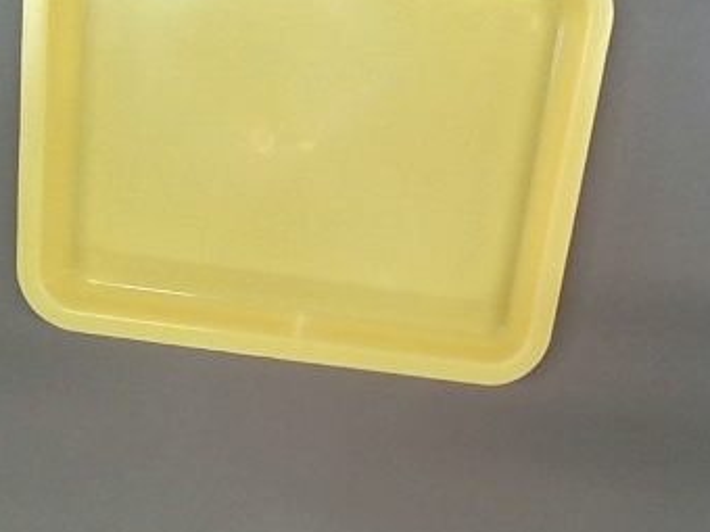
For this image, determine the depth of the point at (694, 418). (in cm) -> Around 53.9 centimeters.
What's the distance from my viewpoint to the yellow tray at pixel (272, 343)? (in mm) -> It's 514 millimeters away.
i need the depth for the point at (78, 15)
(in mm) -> About 498 millimeters from the camera.
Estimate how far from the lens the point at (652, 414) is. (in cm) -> It's about 54.0 centimeters away.
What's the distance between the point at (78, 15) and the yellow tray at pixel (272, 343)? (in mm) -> It's about 231 millimeters.
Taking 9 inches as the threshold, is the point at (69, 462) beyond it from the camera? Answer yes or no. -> Yes
